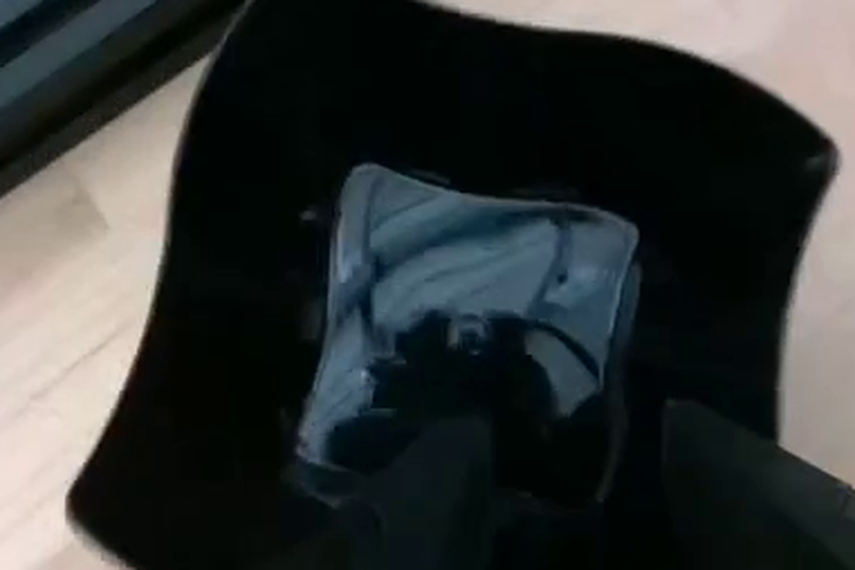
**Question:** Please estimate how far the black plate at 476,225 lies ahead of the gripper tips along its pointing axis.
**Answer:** Around 2.5 centimeters to go.

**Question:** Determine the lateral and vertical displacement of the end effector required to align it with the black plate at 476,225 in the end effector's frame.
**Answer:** It's 1.4 centimeters left and 2.5 centimeters up in the gripper's frame.

